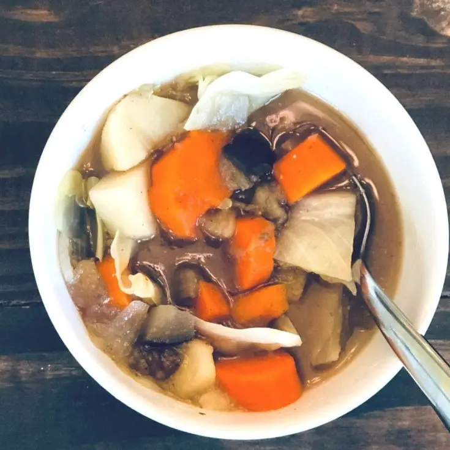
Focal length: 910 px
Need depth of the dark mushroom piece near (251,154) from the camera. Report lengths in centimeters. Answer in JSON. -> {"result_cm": 34.1}
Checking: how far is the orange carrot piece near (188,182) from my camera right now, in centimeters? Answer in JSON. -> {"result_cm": 33.3}
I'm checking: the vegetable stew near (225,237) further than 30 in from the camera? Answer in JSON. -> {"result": false}
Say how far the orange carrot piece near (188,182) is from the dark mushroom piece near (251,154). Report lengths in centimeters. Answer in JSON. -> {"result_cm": 2.7}
